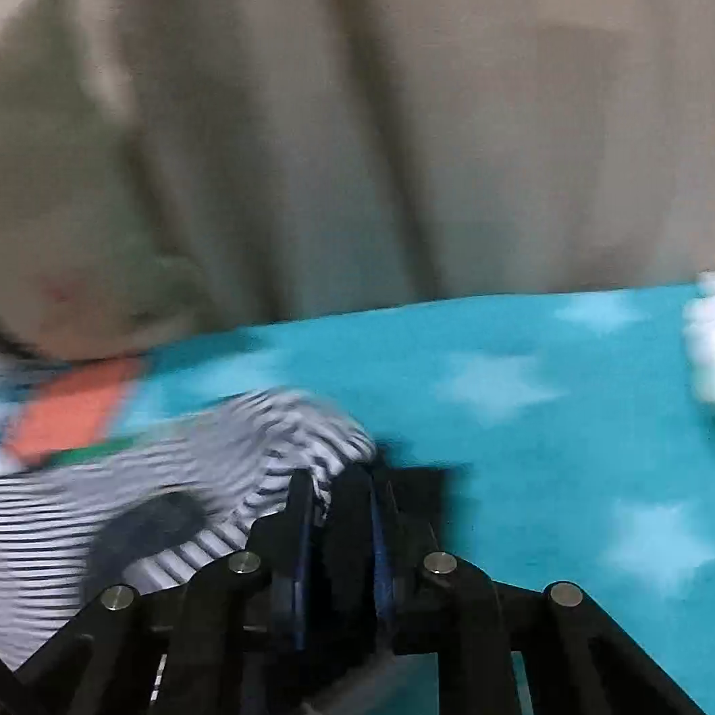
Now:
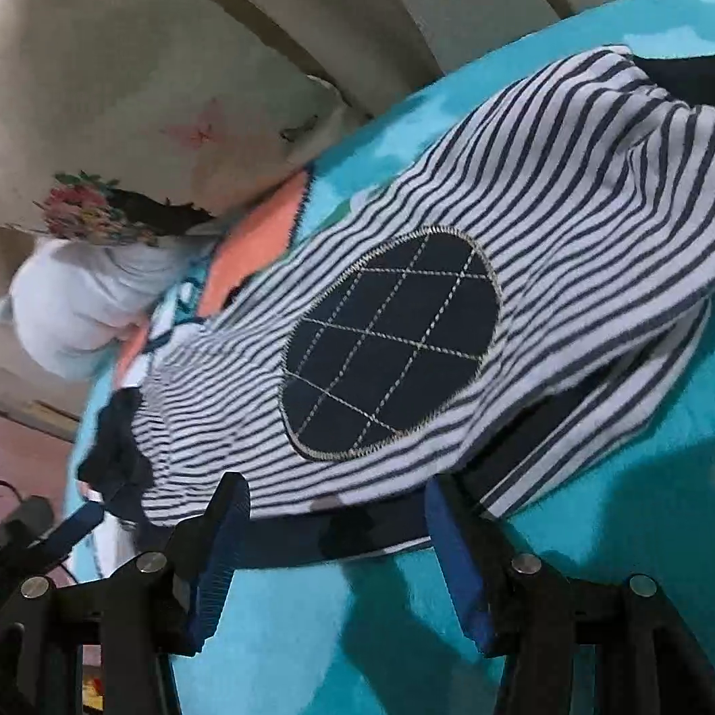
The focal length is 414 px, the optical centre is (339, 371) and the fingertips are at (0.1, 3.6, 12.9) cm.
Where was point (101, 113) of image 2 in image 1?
out of view
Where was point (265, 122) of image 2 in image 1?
[118, 300]
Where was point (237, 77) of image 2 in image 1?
[108, 253]
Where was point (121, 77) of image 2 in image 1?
[17, 203]
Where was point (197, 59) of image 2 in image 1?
[85, 220]
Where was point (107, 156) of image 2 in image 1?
out of view
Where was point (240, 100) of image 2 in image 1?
[103, 274]
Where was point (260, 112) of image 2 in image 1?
[117, 291]
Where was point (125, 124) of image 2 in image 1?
[5, 248]
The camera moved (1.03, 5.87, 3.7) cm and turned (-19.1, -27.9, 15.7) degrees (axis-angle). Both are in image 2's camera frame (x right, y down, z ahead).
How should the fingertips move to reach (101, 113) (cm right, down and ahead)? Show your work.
Match in image 1: out of view, so can't triangulate
Estimated depth ≈ 19.4 cm
Right of the camera ≈ -15.3 cm
Down from the camera ≈ -16.6 cm
Offset = (right, down, depth) − fingertips = (-15.3, -16.6, 19.4) − (0.1, 3.6, 12.9) = (-15.4, -20.2, 6.5) cm
Between the fingers? no
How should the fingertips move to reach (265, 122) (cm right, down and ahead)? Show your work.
Match in image 1: (118, 300)
Lens distortion: too large to triangulate
Estimated depth ≈ 25.3 cm
Right of the camera ≈ -5.3 cm
Down from the camera ≈ -17.8 cm
Offset = (right, down, depth) − fingertips = (-5.3, -17.8, 25.3) − (0.1, 3.6, 12.9) = (-5.4, -21.4, 12.4) cm
Between the fingers? no
